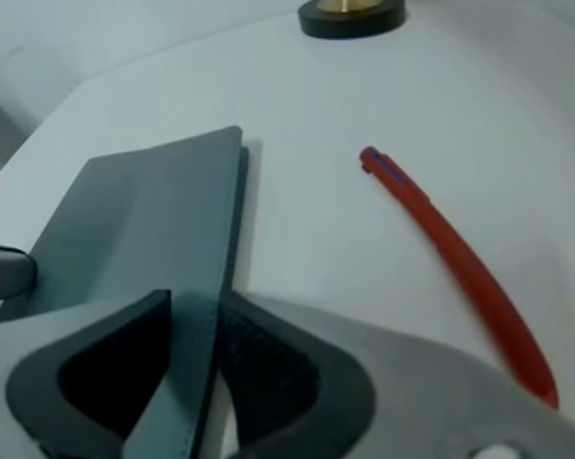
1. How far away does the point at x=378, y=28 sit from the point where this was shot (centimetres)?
24.3
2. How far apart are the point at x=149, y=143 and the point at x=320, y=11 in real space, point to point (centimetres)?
25.8
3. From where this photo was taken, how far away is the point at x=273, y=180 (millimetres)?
164
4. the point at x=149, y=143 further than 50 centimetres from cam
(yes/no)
No.
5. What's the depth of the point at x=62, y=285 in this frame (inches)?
4.9
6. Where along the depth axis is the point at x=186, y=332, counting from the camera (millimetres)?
121
